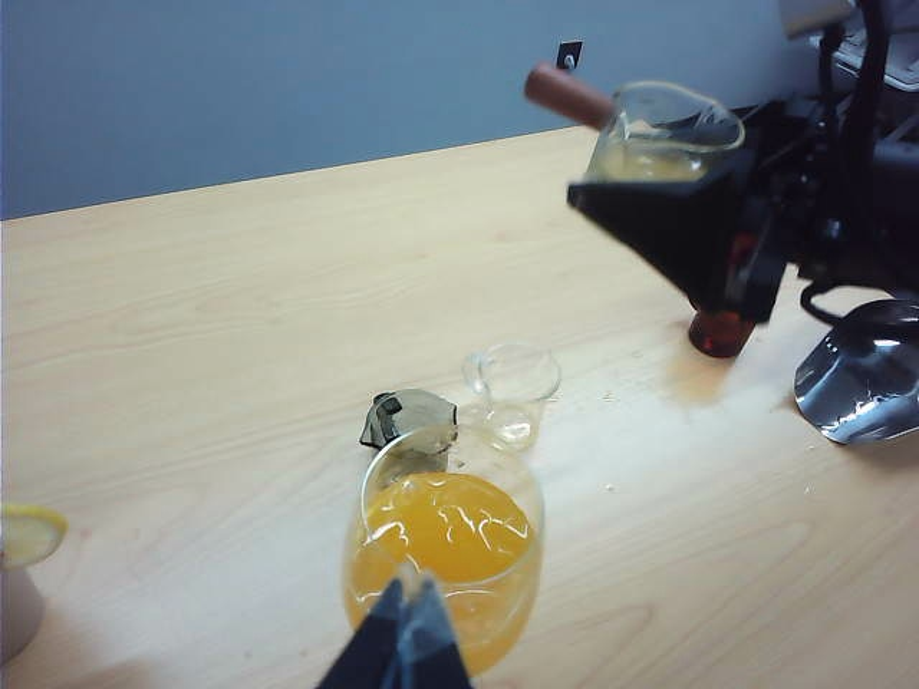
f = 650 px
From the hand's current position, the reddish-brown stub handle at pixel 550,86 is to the right.
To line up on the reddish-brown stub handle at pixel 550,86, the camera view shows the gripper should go up.
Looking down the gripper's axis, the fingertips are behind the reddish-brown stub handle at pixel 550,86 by 27.4 cm.
